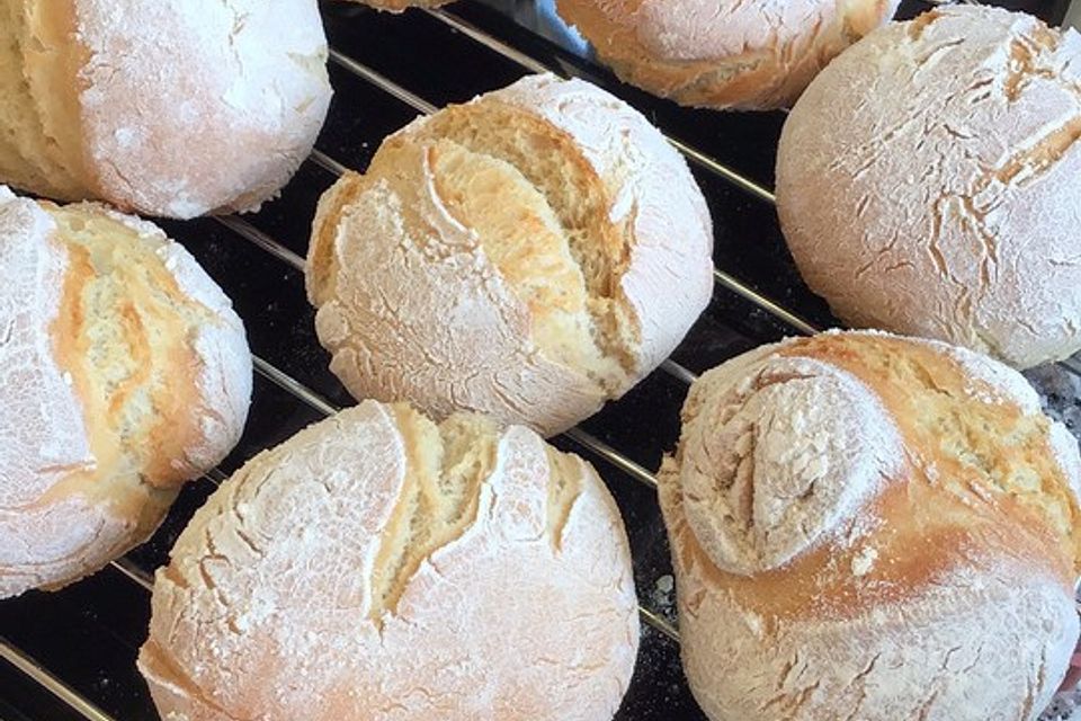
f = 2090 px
In reality, the rustic bread bun at column 514, row 258 is 9.7 centimetres wide.
The distance from the camera to the rustic bread bun at column 514, row 258 comes out to 49.6 centimetres.
